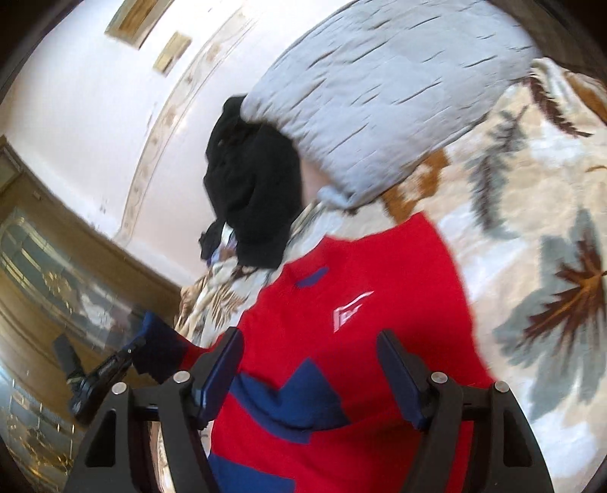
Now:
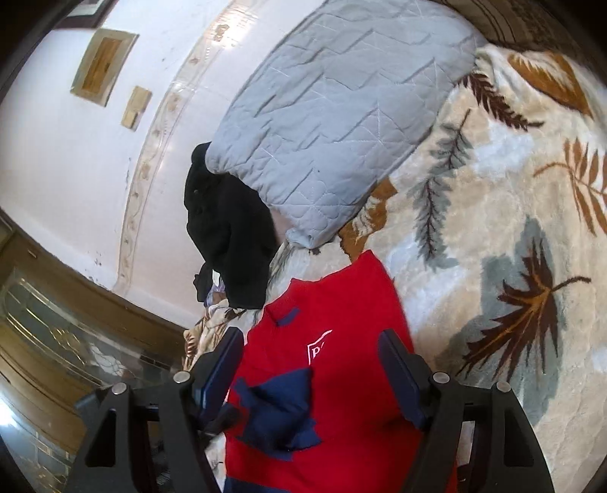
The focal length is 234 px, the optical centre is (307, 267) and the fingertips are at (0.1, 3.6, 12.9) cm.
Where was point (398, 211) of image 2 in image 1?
[451, 181]
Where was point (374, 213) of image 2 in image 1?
[425, 180]
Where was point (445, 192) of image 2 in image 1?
[503, 171]
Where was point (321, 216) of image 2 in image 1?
[367, 174]
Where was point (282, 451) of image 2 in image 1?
[294, 432]
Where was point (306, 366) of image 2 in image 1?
[331, 334]
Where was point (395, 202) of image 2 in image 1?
[448, 173]
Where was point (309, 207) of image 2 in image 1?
[356, 162]
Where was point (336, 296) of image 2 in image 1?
[378, 257]
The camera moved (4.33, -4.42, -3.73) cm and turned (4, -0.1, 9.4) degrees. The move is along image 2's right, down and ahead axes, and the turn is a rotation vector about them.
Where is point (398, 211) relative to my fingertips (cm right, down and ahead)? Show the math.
Match in image 1: (451, 181)
Lens distortion: too large to triangulate
Depth by eye ≈ 27.3 cm
Right of the camera ≈ 11.4 cm
Down from the camera ≈ -7.1 cm
Offset = (right, down, depth) - fingertips = (11.4, -7.1, 27.3) - (0.1, 3.6, 12.9) = (11.3, -10.7, 14.4) cm
Between the fingers? no
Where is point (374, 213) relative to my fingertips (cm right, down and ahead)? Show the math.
Match in image 1: (425, 180)
Lens distortion: too large to triangulate
Depth by eye ≈ 30.6 cm
Right of the camera ≈ 9.2 cm
Down from the camera ≈ -7.4 cm
Offset = (right, down, depth) - fingertips = (9.2, -7.4, 30.6) - (0.1, 3.6, 12.9) = (9.1, -11.0, 17.7) cm
Between the fingers? no
